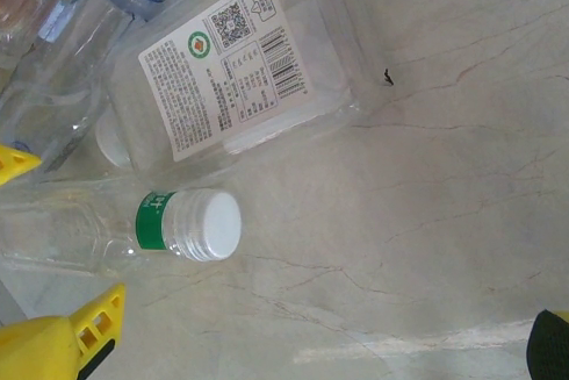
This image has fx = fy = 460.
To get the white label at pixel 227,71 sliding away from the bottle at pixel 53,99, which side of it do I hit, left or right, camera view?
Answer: Left
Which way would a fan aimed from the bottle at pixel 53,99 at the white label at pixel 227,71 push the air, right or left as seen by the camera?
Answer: Right
